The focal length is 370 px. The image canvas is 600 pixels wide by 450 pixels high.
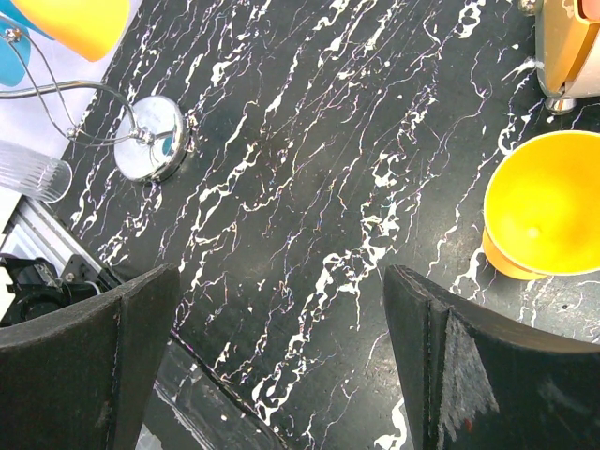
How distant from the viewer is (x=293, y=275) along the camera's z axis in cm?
44.9

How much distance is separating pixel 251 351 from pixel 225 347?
4.0 cm

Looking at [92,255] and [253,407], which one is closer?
[253,407]

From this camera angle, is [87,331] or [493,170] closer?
[87,331]

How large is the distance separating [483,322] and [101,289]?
607mm

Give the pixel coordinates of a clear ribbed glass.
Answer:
(33, 171)

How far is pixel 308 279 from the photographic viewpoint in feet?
1.44

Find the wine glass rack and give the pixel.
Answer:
[150,138]

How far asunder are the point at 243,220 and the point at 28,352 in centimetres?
43.2

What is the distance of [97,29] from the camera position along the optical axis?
1.205ft

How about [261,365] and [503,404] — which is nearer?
[503,404]

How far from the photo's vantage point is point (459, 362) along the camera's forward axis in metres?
0.08

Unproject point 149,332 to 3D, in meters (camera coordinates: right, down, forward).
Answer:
(-0.048, 0.033, 0.116)

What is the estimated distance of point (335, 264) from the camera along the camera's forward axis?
1.408 feet

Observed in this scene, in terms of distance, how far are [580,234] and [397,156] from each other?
20.6 cm

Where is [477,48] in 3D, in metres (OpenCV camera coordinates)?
(0.195, -0.199, 0.402)

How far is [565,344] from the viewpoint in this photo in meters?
0.07

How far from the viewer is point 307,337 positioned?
1.407 ft

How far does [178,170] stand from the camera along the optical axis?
1.829 ft
